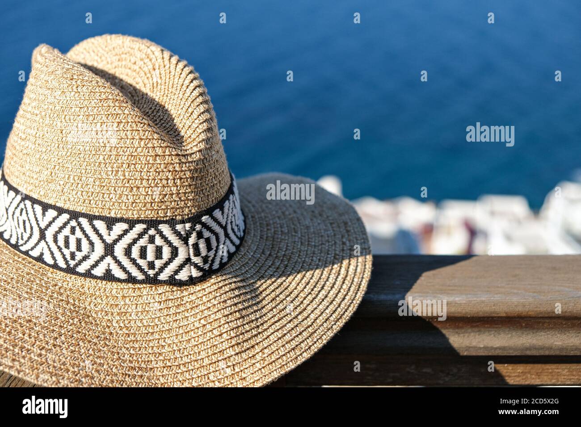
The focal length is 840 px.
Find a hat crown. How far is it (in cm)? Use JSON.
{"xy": [116, 133], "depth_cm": 65.1}
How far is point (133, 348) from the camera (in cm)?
65.5
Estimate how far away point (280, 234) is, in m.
0.80
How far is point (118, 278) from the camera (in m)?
0.67
